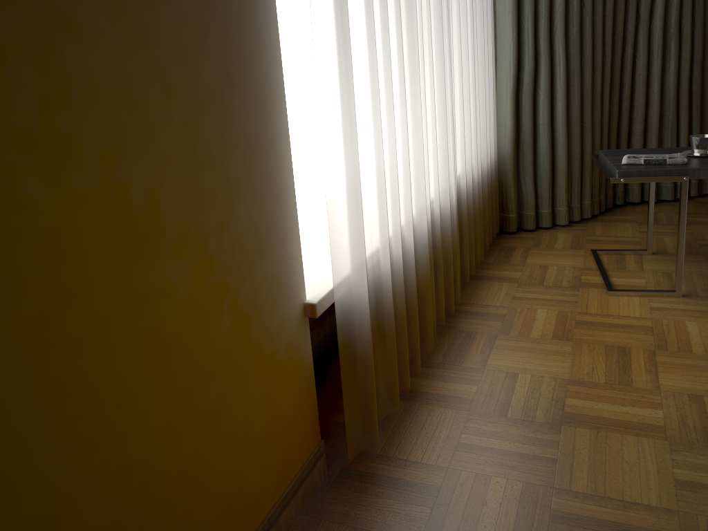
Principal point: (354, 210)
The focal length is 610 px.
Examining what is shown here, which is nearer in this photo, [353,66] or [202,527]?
[202,527]

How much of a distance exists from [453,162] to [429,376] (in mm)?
802

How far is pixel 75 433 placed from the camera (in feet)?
2.70

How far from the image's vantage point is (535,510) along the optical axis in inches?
54.7

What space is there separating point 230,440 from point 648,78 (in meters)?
3.41

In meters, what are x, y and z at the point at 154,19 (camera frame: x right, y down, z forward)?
(-0.31, -0.30, 0.95)

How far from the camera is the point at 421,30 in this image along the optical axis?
196 cm

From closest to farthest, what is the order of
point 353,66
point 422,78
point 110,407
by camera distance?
point 110,407, point 353,66, point 422,78

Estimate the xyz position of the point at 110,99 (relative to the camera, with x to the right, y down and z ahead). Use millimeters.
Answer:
(-347, -157, 868)

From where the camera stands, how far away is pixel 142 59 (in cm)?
93

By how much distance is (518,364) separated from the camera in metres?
2.03

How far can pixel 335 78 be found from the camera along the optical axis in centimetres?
137

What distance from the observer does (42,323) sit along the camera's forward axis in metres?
0.77

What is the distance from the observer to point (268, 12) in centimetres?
126

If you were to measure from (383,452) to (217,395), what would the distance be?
679 mm

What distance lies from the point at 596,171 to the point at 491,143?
83 centimetres

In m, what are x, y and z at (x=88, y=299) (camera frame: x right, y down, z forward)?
(-0.37, 0.12, 0.84)

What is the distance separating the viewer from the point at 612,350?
2068mm

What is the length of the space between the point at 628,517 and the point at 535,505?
197 millimetres

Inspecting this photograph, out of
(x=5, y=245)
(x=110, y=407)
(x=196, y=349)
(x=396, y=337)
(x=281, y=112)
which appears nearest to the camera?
(x=5, y=245)

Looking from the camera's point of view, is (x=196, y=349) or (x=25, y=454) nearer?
(x=25, y=454)

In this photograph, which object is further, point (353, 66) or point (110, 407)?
point (353, 66)

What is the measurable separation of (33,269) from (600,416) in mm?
1535
